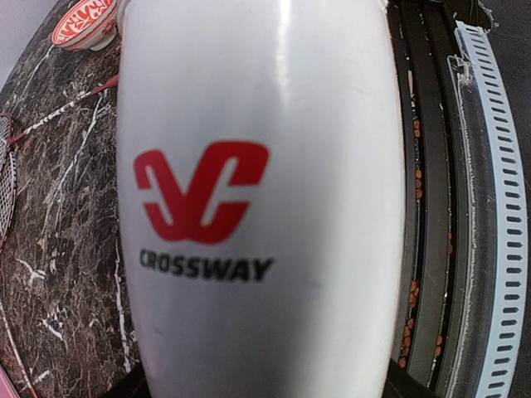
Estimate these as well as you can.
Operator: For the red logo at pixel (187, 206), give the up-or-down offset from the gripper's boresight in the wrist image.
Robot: up: 66 mm
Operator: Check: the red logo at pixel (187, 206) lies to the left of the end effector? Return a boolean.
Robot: true
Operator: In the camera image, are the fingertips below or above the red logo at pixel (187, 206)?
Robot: below
